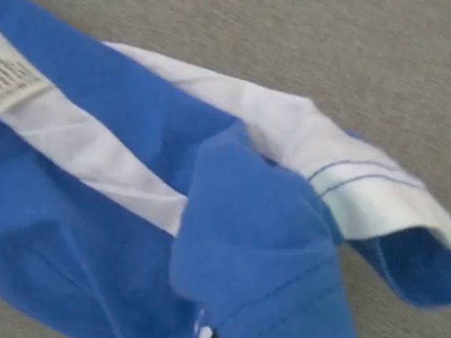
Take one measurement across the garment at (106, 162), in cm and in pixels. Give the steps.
Actual size ~ 12.9 cm
Edges: (22, 312), (165, 59)
Size in pixels = sqrt((165 - 22)**2 + (312 - 59)**2) = 291 px
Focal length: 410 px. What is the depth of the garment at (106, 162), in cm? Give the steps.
Depth = focal length * actual size / size in pixels = 410 * 12.9 / 291 = 18.2 cm
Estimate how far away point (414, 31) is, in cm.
21.1
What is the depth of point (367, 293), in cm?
19.1
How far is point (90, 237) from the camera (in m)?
0.165
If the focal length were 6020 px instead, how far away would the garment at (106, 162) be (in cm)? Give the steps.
Depth = focal length * actual size / size in pixels = 6020 * 12.9 / 291 = 266.9 cm
